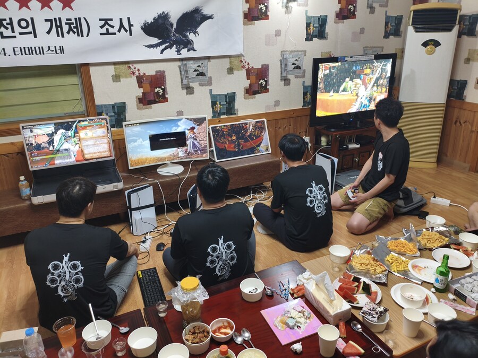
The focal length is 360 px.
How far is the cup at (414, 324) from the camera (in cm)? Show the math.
Edges: (413, 308), (413, 338)
Real span: about 14.0 cm
Apparent span = 338 - 308 = 30 px
Distance = focal length * real span / apparent span = 360 * 14.0 / 30 = 168.0 cm
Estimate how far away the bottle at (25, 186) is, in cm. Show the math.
Edges: (22, 175), (27, 200)
Real span: about 19.3 cm
Apparent span = sqrt((27 - 22)^2 + (200 - 175)^2) = 25 px
Distance = focal length * real span / apparent span = 360 * 19.3 / 25 = 277.9 cm
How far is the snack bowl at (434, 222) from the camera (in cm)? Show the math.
Edges: (425, 221), (445, 220)
Real span: about 14.2 cm
Apparent span = sqrt((445 - 425)^2 + (221 - 220)^2) = 20 px
Distance = focal length * real span / apparent span = 360 * 14.2 / 20 = 255.6 cm
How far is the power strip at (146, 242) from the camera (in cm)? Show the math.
Edges: (147, 235), (143, 251)
Real span: about 13.6 cm
Apparent span = sqrt((147 - 143)^2 + (251 - 235)^2) = 16 px
Distance = focal length * real span / apparent span = 360 * 13.6 / 16 = 306.0 cm
